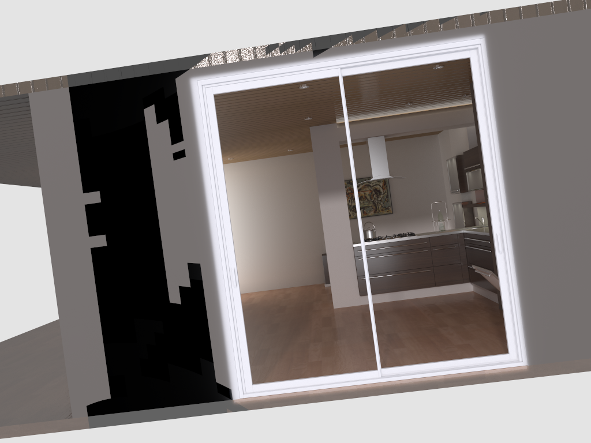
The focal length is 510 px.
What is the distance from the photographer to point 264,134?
25.2 feet

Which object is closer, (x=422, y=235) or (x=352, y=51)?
(x=352, y=51)

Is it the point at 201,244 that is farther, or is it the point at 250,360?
the point at 250,360

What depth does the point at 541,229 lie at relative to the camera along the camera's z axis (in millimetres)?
4007

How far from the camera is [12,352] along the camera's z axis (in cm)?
749

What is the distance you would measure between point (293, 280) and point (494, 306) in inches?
194

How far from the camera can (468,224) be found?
8150mm

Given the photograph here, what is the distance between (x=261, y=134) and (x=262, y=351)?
11.2 feet

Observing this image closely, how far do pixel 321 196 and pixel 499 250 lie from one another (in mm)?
3737

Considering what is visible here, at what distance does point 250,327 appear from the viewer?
6.99 metres

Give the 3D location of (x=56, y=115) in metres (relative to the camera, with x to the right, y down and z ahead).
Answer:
(-1.96, -0.87, 4.19)

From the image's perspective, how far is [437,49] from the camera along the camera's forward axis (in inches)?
159

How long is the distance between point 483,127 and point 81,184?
10.8 ft

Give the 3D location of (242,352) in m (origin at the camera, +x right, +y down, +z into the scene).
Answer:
(-0.43, 1.07, 4.17)

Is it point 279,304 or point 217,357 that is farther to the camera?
point 279,304

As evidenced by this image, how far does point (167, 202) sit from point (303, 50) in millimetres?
1639

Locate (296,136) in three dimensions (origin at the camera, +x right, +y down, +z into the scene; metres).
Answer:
(0.01, -1.37, 8.29)

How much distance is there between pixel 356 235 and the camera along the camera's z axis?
1044 centimetres

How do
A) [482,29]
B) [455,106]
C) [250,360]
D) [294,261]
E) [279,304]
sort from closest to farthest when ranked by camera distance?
1. [482,29]
2. [250,360]
3. [455,106]
4. [279,304]
5. [294,261]

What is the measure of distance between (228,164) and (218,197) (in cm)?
652

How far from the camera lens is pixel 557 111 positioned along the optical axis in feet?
13.1

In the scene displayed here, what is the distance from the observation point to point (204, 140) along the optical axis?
4.13 m

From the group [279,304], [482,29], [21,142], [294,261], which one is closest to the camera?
[482,29]
